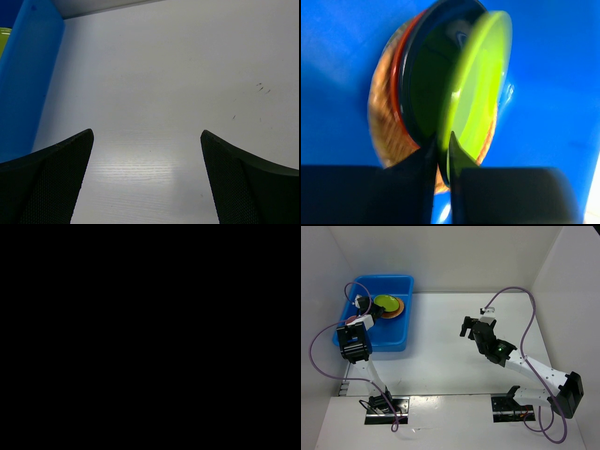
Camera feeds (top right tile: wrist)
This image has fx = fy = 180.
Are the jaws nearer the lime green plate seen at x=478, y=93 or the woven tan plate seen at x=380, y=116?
the woven tan plate

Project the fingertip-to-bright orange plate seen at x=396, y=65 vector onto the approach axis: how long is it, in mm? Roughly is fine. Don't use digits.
thirty millimetres

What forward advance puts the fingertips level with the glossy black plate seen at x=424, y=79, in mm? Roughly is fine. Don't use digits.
thirty-six millimetres

